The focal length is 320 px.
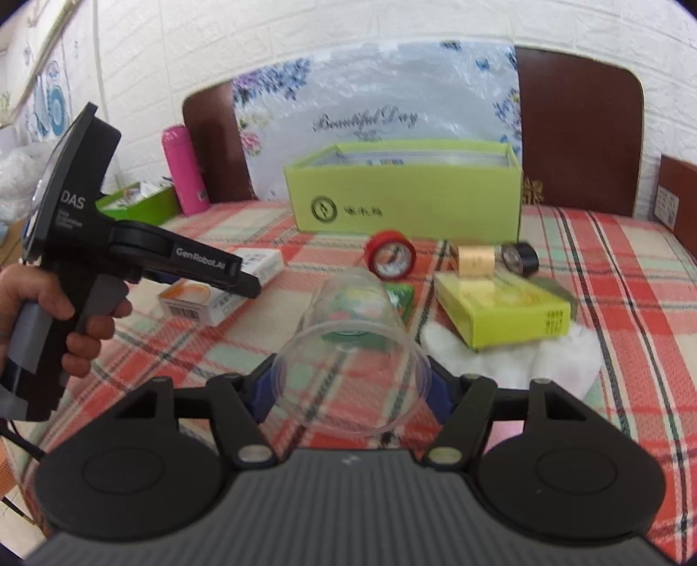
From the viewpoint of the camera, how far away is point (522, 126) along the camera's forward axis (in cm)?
38.0

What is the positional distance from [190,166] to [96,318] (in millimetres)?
525

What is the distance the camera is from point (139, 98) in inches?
23.88

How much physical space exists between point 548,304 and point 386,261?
0.542 feet

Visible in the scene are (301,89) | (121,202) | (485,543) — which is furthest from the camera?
(121,202)

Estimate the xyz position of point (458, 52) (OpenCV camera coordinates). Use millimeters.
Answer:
(156, -325, 357)

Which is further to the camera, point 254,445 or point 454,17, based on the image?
point 454,17

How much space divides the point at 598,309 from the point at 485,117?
31.2 cm

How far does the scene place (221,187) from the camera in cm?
64.0

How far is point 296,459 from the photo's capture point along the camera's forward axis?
0.055 m

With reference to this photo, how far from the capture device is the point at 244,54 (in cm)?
47.9

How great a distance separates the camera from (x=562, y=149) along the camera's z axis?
371mm

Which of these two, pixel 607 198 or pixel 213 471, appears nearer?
pixel 213 471

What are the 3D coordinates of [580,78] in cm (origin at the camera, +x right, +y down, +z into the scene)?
(32.9, -29.0, 30.2)

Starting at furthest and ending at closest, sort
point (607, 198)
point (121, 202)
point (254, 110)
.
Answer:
point (121, 202) > point (254, 110) > point (607, 198)

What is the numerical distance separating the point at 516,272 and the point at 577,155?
26.1 centimetres

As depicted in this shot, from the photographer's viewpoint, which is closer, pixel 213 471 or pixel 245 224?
pixel 213 471

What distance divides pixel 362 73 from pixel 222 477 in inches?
20.36

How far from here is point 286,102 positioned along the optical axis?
48.6cm

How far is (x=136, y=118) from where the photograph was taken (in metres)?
0.645

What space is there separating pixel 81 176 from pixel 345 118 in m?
0.425

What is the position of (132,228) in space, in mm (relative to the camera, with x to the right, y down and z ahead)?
(-119, -29, 148)

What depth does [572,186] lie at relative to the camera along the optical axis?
39.2cm
